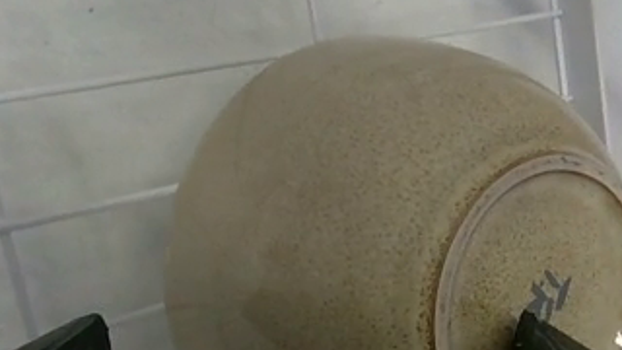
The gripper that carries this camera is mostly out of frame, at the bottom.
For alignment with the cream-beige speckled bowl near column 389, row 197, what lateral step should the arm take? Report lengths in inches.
right 0.6 inches
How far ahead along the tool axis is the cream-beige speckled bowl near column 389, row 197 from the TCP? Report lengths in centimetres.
1.6 centimetres
